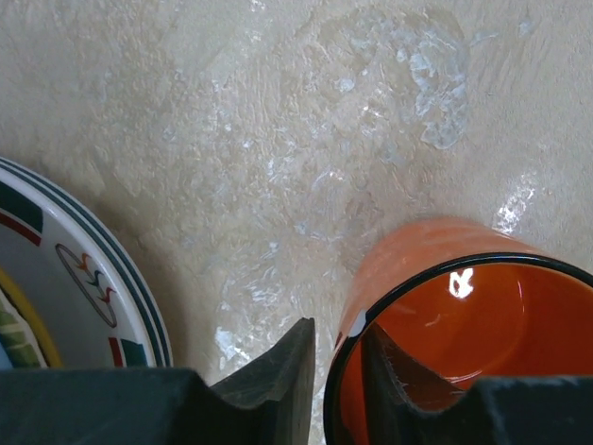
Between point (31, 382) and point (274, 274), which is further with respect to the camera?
point (274, 274)

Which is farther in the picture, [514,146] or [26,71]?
[26,71]

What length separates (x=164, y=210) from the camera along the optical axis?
197 mm

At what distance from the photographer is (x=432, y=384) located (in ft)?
0.243

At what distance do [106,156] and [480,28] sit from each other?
0.568 ft

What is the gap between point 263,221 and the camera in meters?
0.190

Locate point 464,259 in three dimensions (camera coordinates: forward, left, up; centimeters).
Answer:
(9.9, -4.2, -0.9)

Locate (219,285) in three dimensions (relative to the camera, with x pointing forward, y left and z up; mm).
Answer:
(198, 36, -30)

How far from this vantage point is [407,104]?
0.171 m

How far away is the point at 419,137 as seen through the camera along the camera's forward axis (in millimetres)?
173

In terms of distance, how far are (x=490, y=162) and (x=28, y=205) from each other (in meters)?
0.187

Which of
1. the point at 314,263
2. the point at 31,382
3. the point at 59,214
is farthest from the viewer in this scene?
the point at 314,263

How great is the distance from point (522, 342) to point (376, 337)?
4.00 inches

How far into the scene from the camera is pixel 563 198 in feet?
0.546

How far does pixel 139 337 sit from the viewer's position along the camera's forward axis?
6.59 inches

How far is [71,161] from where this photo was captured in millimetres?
200

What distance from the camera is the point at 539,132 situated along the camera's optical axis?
0.164 metres

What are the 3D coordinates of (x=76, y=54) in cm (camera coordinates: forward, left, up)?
(19.2, 9.6, 7.4)

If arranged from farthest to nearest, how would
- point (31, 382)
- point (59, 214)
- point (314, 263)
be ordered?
point (314, 263) > point (59, 214) > point (31, 382)

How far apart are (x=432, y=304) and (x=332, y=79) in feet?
0.355

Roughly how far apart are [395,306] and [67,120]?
171 mm

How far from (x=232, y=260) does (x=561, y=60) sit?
0.548ft

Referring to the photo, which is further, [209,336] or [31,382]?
[209,336]
